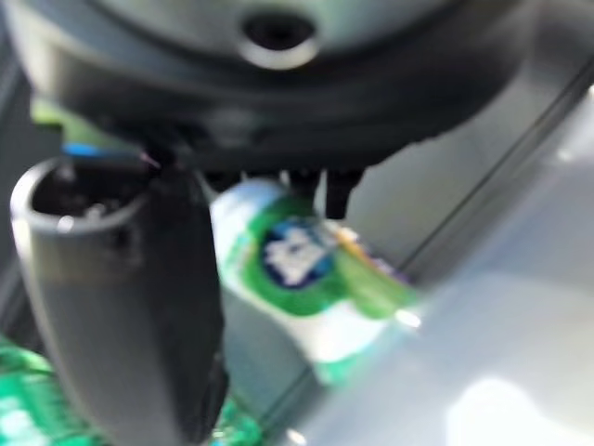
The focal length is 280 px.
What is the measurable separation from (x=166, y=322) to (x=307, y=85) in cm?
5.5

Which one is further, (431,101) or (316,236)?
(316,236)

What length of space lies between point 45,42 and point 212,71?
0.024m

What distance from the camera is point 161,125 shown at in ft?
0.168

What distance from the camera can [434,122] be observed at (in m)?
0.060

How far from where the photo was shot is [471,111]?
0.061 metres

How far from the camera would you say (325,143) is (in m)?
0.062

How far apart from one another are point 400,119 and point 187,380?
0.250 feet

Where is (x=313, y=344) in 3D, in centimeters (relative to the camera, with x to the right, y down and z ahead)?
(0.8, 4.9, 12.2)

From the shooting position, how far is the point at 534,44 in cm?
23.8

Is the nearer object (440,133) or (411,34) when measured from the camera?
(411,34)

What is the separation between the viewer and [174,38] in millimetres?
41

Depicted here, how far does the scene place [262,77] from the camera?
1.82 inches

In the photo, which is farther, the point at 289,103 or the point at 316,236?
the point at 316,236

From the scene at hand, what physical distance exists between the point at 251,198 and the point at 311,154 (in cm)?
6.5

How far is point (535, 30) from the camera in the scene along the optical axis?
0.238 metres

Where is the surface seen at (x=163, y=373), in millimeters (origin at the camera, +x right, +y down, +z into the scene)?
(-30, 32, 63)
